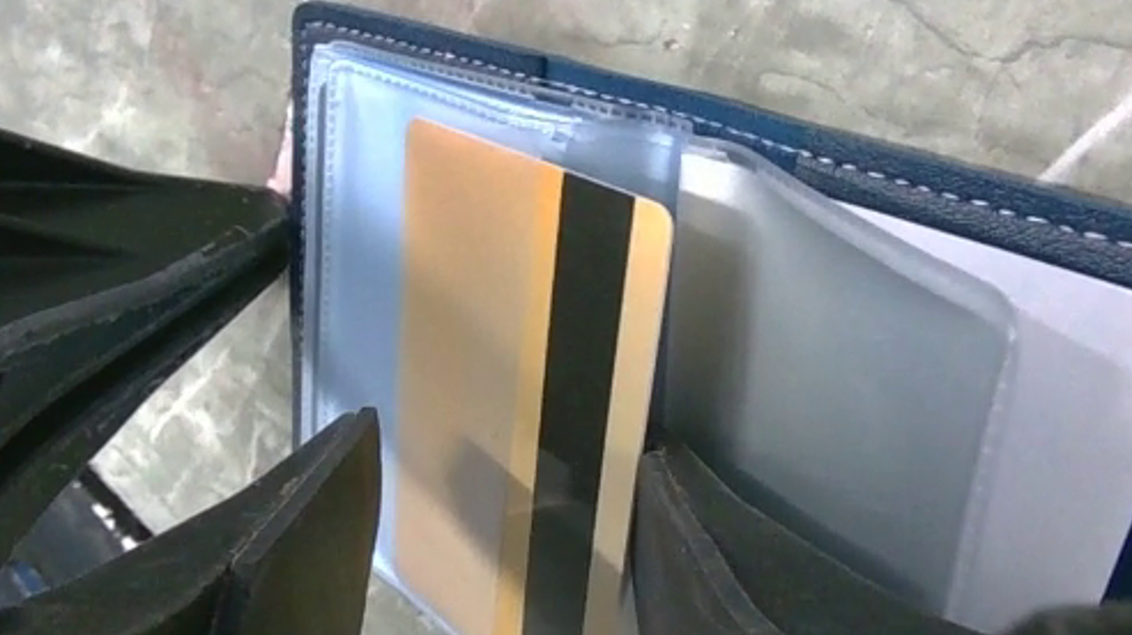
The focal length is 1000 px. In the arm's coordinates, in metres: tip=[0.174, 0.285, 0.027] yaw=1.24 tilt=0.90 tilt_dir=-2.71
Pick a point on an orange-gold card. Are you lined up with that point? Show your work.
Orange-gold card: pixel (537, 247)
Going straight down, the gripper lands at: (506, 435)
Gap right in the picture ≈ 0.007 m
Gap up in the picture ≈ 0.029 m
Picture right, in the arm's axes = (cos(yaw), sin(yaw)) = (cos(1.24), sin(1.24)) = (0.325, 0.946)
Picture up, in the arm's axes = (-sin(yaw), cos(yaw)) = (-0.946, 0.325)
Move = gap right × picture right + gap up × picture up = 0.007 × (0.325, 0.946) + 0.029 × (-0.946, 0.325) = (-0.025, 0.016) m
Target = tip + move = (0.174, 0.285) + (-0.025, 0.016) = (0.149, 0.301) m
Distance to move = √((-0.025)² + 0.016²) = 0.030 m
Lined up (within 0.02 m)? 0.030 ≥ 0.02, so no
